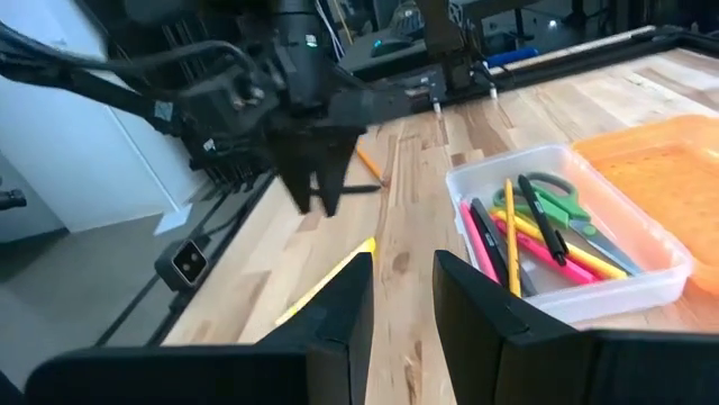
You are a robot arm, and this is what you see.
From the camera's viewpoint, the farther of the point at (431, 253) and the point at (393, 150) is the point at (393, 150).
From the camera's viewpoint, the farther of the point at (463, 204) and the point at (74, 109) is the point at (74, 109).
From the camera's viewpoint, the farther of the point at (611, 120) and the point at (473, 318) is the point at (611, 120).
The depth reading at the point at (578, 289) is 0.24 metres.
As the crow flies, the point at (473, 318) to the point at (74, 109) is 3.75 metres.
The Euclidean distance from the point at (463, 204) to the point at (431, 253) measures 0.08 metres.
